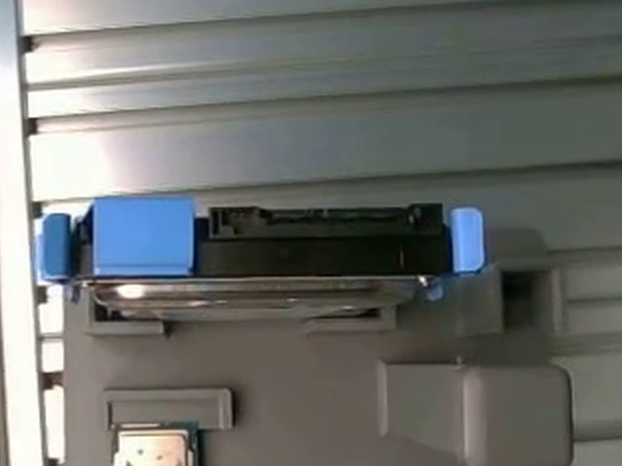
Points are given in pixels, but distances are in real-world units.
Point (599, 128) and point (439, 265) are 213 mm apart.
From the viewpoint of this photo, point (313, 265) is 211 mm away.
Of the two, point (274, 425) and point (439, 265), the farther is point (274, 425).
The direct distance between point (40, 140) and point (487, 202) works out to 208 mm.
